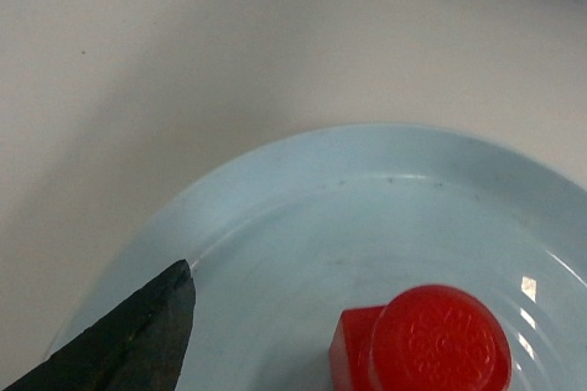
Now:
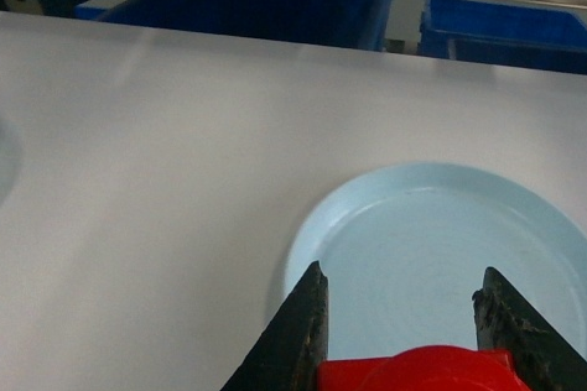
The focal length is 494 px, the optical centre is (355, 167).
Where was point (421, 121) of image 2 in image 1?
[446, 46]
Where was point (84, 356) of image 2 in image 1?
out of view
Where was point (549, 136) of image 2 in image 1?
out of view
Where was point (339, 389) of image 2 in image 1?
on the gripper
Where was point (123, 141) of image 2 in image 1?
out of view
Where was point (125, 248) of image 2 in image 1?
out of view
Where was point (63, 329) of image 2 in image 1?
out of view
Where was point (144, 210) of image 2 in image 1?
out of view
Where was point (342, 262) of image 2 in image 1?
[215, 311]
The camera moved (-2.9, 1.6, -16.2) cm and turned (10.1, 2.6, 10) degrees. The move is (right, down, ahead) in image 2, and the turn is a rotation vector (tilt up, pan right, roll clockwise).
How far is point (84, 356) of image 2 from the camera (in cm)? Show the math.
Same point in image 1: out of view, so can't triangulate
Depth by eye ≈ 24.9 cm
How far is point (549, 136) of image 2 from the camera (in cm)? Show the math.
Same point in image 1: out of view, so can't triangulate
Depth by eye ≈ 39.9 cm
